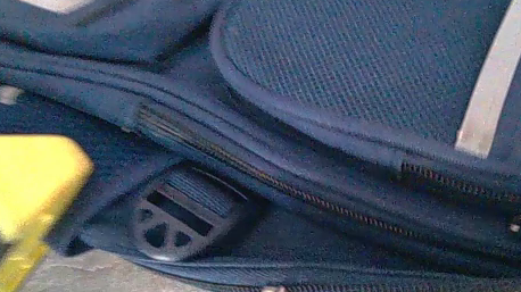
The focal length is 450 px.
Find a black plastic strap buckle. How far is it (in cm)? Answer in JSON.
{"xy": [192, 209], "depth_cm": 14.8}
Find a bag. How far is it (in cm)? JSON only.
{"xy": [407, 110], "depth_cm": 13.9}
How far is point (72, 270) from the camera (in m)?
0.34
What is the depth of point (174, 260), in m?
0.14
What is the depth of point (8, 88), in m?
0.18
